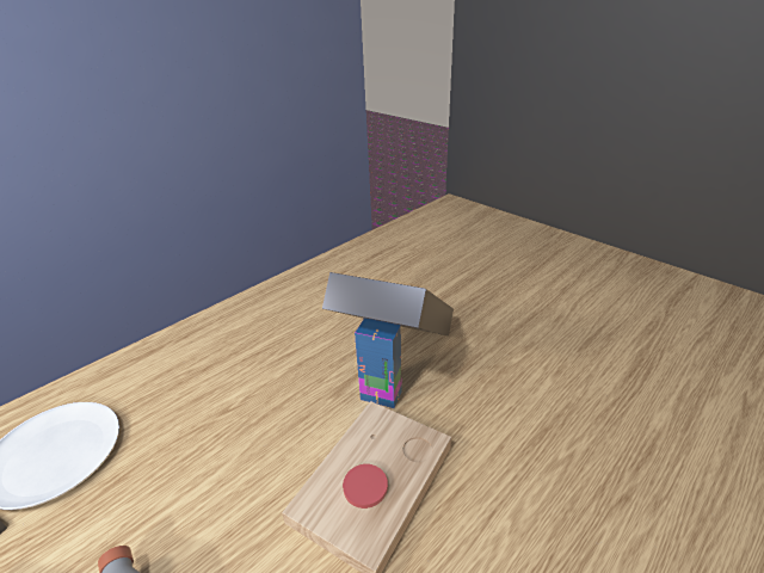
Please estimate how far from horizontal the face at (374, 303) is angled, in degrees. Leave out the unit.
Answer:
49
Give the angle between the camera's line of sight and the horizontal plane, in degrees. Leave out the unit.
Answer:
34
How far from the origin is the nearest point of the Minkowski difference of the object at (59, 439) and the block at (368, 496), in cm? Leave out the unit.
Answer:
25.8
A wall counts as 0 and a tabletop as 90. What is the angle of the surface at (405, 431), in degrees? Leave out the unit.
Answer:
90
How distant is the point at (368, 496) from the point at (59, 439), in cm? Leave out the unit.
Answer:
44.5
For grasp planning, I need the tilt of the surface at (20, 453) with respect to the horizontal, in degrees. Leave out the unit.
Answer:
1
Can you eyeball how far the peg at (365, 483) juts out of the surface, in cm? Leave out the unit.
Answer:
0.7
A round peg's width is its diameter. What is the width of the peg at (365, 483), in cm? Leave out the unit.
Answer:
5.2
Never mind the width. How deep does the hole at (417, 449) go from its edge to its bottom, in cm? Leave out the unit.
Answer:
0.3
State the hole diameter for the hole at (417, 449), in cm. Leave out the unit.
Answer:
3.7
